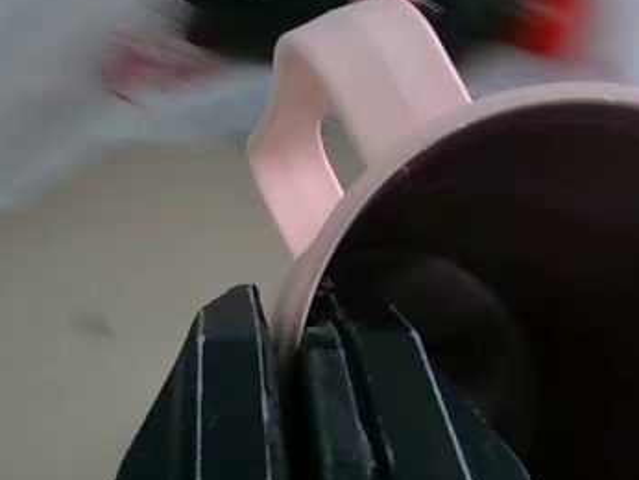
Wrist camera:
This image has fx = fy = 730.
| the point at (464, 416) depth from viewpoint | 6.7 cm |
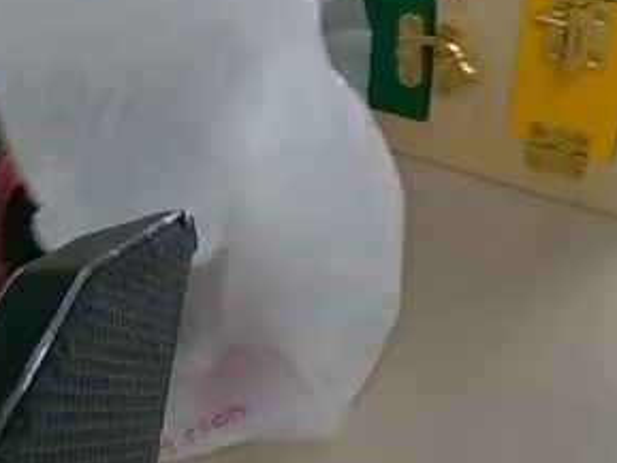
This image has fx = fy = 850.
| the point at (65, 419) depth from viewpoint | 7.1 cm |
